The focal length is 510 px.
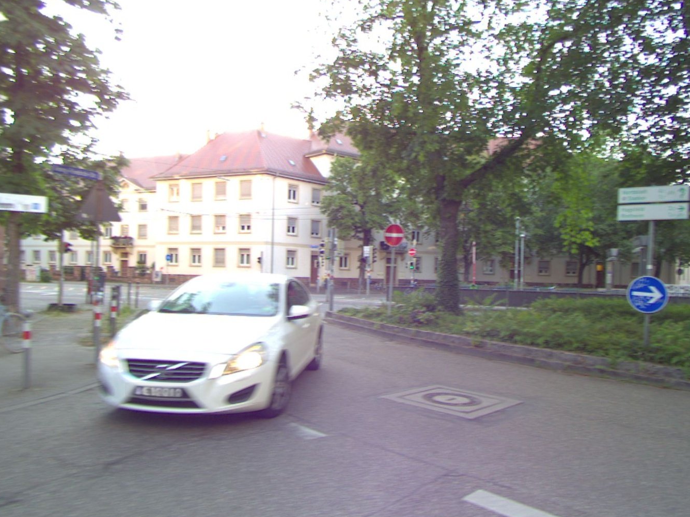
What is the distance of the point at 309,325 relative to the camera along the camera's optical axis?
23.5 feet

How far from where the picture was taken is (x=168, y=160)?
199 feet

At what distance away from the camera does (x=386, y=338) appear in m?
11.8

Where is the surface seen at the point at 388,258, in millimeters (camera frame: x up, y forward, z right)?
(21, 57142, 4771)

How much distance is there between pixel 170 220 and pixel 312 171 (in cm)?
1465

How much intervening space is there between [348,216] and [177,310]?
3890cm

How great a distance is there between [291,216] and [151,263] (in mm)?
14787

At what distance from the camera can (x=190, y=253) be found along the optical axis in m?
48.4

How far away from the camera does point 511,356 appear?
383 inches

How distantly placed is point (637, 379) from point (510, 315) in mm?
3464

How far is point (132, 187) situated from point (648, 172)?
57.0 metres

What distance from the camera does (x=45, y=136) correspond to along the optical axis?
803 cm

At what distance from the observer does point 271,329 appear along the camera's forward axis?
5339 millimetres

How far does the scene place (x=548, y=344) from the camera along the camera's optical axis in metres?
9.42

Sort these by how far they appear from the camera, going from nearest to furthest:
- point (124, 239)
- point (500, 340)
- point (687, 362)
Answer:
1. point (687, 362)
2. point (500, 340)
3. point (124, 239)

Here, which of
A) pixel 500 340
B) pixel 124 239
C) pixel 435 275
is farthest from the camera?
pixel 124 239

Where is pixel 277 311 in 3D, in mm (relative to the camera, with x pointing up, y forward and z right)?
(-589, 5758, -774)

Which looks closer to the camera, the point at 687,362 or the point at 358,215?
the point at 687,362

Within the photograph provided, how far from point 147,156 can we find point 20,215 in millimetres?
57156

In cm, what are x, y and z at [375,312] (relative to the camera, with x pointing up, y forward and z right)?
(-147, 1449, 86)

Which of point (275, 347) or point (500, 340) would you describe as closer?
point (275, 347)

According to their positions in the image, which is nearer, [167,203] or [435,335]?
[435,335]

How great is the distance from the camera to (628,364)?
848cm
